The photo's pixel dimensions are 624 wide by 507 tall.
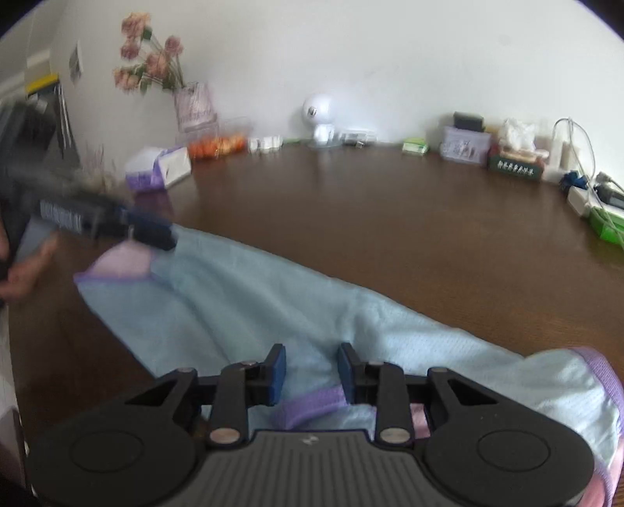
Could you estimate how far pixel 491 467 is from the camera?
39mm

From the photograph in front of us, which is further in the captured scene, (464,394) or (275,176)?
(275,176)

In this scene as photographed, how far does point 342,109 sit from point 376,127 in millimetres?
99

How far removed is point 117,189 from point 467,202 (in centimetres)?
85.3

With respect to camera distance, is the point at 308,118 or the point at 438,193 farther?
the point at 308,118

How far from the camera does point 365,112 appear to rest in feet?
1.948

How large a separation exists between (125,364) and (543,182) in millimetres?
642

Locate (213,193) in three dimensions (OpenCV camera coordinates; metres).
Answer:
(-0.163, -0.151, 0.450)

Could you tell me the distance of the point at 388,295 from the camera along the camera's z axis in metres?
0.209

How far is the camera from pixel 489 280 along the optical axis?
0.677 feet

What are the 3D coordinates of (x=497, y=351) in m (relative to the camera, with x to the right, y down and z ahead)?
(0.112, 0.040, 0.144)

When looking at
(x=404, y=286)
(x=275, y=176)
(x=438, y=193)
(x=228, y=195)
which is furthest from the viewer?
(x=275, y=176)

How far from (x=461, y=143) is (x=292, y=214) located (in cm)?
37.6

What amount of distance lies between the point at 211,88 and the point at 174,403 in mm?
1030

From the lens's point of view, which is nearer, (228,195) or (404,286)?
(404,286)

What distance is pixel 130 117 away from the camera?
118.8cm

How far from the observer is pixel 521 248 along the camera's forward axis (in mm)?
234

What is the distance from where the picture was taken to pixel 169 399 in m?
0.068

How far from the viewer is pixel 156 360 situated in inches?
7.17

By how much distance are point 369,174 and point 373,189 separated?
7.0cm

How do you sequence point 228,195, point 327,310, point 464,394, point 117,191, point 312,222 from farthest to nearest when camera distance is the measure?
point 117,191, point 228,195, point 312,222, point 327,310, point 464,394

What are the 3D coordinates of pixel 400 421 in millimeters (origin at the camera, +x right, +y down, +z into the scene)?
(21, 33, 61)

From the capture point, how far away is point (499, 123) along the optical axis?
43.2 cm
